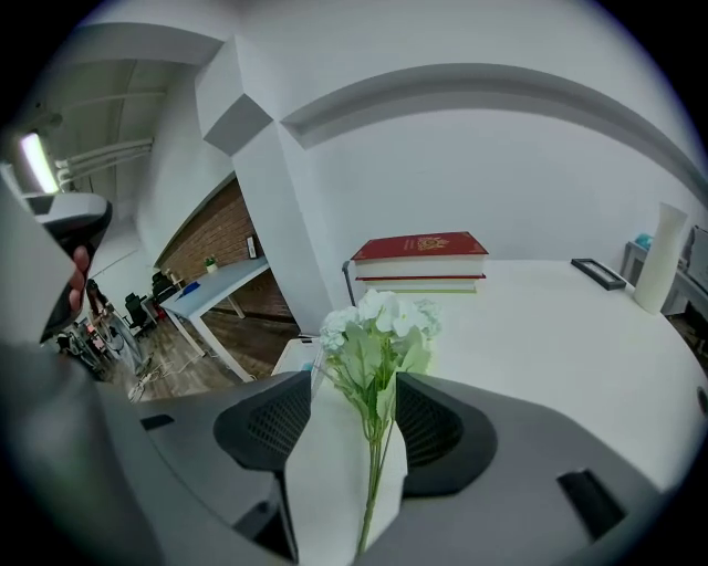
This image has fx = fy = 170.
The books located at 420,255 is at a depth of 30.5 centimetres.
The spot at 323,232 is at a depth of 95.5 centimetres.
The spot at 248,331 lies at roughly 173.3 centimetres from the camera.
